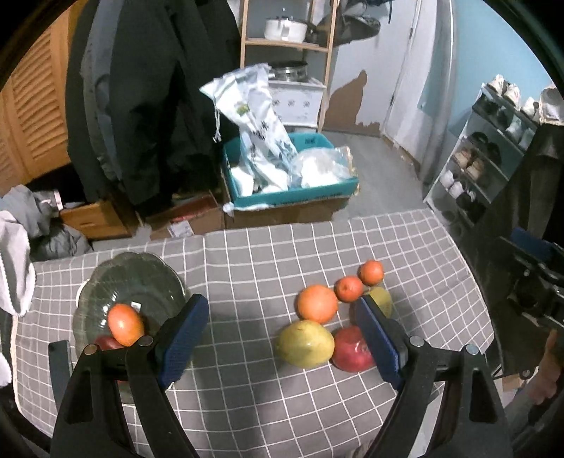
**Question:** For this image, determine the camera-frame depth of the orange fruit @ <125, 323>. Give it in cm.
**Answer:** 22.6

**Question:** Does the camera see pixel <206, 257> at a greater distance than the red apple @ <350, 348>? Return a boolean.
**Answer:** true

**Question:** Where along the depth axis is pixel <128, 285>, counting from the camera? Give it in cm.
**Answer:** 30.9

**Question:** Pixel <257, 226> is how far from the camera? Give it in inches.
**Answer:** 23.1

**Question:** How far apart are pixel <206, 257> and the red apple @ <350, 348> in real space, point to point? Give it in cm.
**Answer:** 26.3

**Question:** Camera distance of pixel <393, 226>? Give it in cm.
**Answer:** 44.9

